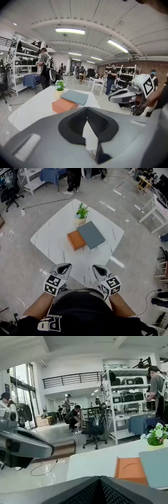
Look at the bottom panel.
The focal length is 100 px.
Prompt: What's the depth to the block at x=130, y=469? (Unit: centimeters) Return JSON.
Response: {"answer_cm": 32}

Prompt: I want to know how far the block at x=130, y=469 is from point x=42, y=482. (Unit: centimeters) Return JSON.
Response: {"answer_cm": 175}

Prompt: is point x=143, y=456 behind point x=42, y=482 depth-wise
Return JSON.
Response: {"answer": false}

Prompt: distance camera point x=18, y=386
(Unit: centimeters) Return JSON.
Response: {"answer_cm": 482}

Prompt: What's the camera depth reading for point x=162, y=382? (Unit: centimeters) Return JSON.
Response: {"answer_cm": 133}

Prompt: Distance from camera to point x=160, y=399: does it exceed 60 cm? Return JSON.
Response: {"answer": true}

Prompt: What's the camera's distance to point x=139, y=397? (Unit: centimeters) Return JSON.
Response: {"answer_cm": 251}

Prompt: I need to know: is point x=49, y=340 over 150 cm from the camera? Return JSON.
Response: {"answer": true}

